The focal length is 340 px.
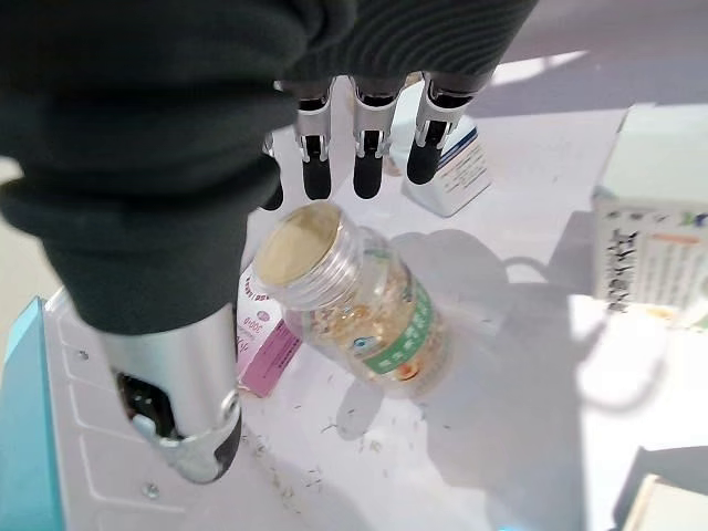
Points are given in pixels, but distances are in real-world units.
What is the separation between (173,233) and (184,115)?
0.02m

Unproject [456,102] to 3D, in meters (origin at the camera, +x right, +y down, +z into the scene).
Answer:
(0.036, -0.055, 0.114)

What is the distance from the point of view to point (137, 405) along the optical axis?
6.7 centimetres

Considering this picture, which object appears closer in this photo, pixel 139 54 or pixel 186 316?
pixel 139 54

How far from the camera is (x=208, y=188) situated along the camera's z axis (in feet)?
0.18

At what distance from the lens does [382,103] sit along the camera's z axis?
0.12 meters

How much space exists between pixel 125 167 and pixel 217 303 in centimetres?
2.8

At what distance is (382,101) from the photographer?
12.0 centimetres

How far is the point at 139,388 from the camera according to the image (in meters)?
0.07

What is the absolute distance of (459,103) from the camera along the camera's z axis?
0.11 metres

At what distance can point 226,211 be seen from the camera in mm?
57

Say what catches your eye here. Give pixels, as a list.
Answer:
- clear medicine bottle (354, 304)
- white box (448, 170)

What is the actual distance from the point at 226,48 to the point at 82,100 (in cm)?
2.0

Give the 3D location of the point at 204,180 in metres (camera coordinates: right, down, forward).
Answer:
(-0.023, -0.014, 0.054)

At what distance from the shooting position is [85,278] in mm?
55
